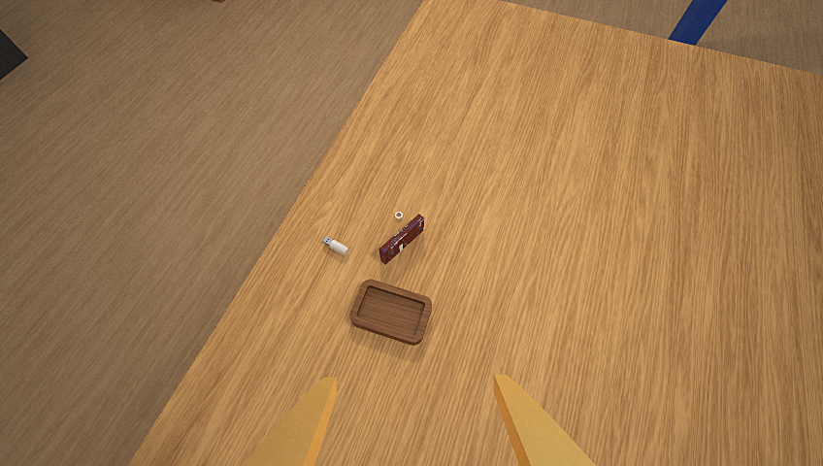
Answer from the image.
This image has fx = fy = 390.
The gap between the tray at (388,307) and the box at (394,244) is 1.1 inches.
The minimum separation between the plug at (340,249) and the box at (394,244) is 1.7 inches.
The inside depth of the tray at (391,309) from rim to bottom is 0.3 inches.
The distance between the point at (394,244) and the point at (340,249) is 2.9 inches.
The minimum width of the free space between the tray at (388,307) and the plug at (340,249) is 1.9 inches.
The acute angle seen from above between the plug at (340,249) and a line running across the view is 31°.
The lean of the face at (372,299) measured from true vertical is 90°.
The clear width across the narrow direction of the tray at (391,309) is 1.6 inches.
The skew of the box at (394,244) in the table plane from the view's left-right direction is 45°.
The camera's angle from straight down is 28°.
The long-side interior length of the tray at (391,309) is 2.9 inches.
